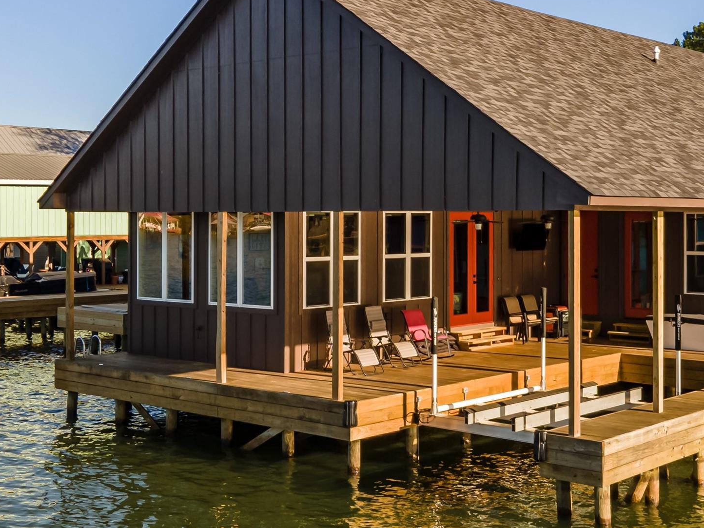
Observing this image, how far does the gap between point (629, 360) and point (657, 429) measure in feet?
17.4

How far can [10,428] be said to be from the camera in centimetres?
1719

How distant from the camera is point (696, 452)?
11.6m

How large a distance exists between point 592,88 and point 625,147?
2.83 m

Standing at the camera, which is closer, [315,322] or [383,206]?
[383,206]

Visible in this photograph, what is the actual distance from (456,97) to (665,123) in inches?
191

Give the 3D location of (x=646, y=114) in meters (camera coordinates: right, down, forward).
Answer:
(4.52, -2.29, 14.91)

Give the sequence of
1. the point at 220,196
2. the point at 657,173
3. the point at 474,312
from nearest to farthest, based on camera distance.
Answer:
the point at 657,173
the point at 220,196
the point at 474,312

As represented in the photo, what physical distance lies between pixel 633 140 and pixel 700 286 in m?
5.36

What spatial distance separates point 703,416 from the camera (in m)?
11.7

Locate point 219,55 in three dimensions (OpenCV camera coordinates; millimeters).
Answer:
(-1980, -3133, 14999)

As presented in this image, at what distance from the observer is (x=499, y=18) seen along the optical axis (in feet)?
55.4

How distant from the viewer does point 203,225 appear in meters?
16.4

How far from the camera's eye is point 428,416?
12.9 metres

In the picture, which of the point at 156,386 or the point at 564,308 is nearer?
the point at 156,386

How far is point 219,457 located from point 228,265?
3072mm

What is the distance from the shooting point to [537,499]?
1208 centimetres

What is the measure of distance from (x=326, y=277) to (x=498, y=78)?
4220 mm

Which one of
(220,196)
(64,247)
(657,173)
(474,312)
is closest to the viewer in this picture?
(657,173)

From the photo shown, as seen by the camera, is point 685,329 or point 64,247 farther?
point 64,247

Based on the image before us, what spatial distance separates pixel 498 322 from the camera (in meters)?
18.4

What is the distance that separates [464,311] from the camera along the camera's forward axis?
58.8ft

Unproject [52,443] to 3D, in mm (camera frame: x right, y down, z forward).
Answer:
(-4637, 2776, 16002)
